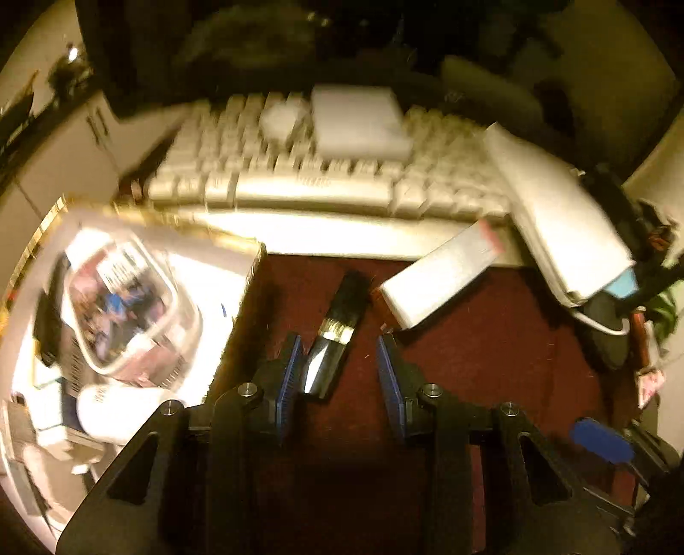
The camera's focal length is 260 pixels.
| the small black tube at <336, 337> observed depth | 5.0 in. |
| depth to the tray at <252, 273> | 4.5 in. |
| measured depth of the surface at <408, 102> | 7.7 in. |
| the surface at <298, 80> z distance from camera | 6.9 in. |
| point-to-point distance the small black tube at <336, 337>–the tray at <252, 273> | 2.0 in. |
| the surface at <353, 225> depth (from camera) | 6.8 in. |
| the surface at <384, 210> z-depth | 6.6 in. |
